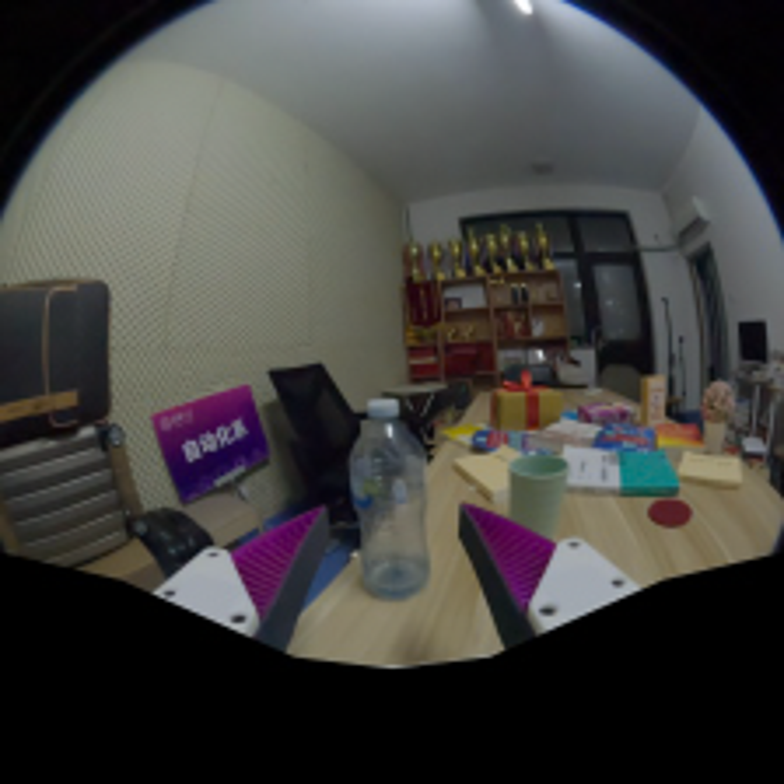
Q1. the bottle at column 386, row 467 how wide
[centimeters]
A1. 6.6 centimeters

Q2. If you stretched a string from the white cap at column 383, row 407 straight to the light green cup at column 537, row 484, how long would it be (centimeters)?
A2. 20.4 centimeters

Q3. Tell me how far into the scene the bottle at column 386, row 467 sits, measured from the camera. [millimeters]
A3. 265 millimeters

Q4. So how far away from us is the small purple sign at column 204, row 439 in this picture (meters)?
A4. 1.199 meters

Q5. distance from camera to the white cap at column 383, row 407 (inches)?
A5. 11.1 inches

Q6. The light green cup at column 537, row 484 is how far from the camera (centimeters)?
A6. 31.8 centimeters

